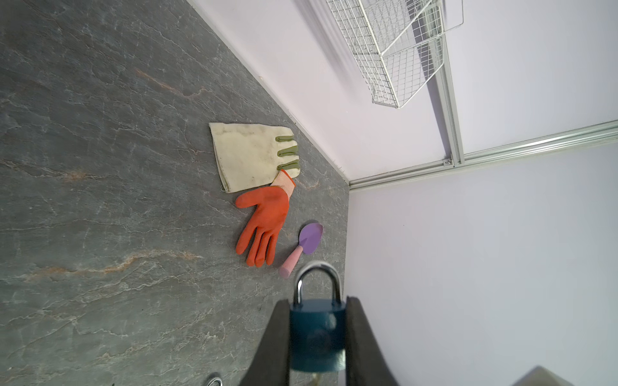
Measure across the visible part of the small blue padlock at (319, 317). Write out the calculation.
Real size ≈ 2.2 cm
Endpoints: (290, 317), (345, 317)
Apparent size = 345 - 290 = 55 px
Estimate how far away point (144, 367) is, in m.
0.279
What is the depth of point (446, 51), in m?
0.438
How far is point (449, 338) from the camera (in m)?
0.566
